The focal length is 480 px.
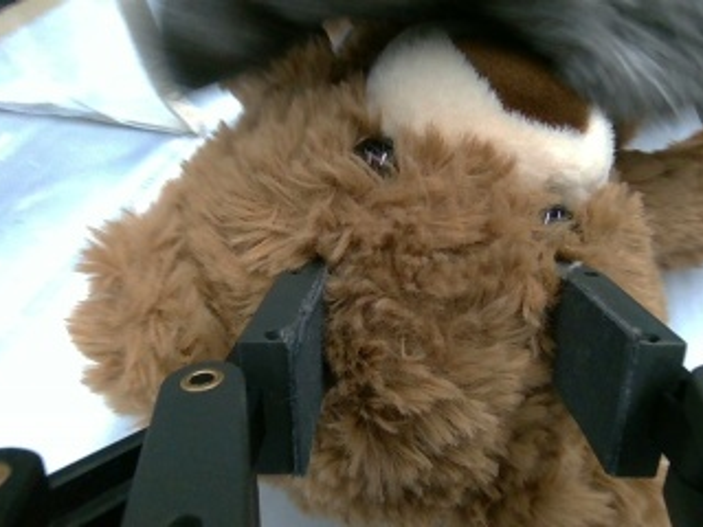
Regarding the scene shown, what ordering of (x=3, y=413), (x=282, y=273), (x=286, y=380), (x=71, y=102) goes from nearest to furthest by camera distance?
(x=286, y=380) → (x=282, y=273) → (x=3, y=413) → (x=71, y=102)

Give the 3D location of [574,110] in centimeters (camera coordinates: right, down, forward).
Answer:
(4.6, -3.1, 9.4)

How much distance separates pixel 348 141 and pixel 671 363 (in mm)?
68

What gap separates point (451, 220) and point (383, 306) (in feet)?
0.066

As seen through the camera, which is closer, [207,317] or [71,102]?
[207,317]

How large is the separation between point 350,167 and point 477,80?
1.26 inches

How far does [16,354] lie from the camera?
201mm

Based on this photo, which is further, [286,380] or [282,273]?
[282,273]

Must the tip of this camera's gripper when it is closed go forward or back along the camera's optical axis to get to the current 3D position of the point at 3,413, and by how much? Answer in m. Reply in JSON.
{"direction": "forward", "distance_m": 0.073}

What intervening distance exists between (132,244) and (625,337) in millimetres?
96

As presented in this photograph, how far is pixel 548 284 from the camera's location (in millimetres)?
87

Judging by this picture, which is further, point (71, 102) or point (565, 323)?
point (71, 102)

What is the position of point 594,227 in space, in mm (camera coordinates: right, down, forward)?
(48, -7, 91)

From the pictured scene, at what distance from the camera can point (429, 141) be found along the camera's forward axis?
0.091 metres

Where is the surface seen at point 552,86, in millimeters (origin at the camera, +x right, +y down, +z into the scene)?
(41, -36, 94)

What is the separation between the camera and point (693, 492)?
0.059 m

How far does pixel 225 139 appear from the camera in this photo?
10.8 centimetres

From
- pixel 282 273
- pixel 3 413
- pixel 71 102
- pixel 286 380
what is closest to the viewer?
pixel 286 380

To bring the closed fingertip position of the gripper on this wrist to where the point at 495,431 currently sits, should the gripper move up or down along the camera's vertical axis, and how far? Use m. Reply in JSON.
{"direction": "down", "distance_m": 0.023}

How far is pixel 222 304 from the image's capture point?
0.094 meters

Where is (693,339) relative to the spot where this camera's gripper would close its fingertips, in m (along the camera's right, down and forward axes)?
(0.119, 0.023, 0.069)

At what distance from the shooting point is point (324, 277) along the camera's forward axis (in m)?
0.089

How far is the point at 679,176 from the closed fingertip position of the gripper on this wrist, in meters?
0.112

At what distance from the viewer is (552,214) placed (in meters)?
0.092

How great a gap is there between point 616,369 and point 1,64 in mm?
427

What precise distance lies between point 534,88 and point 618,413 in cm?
6.4

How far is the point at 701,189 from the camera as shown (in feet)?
0.511
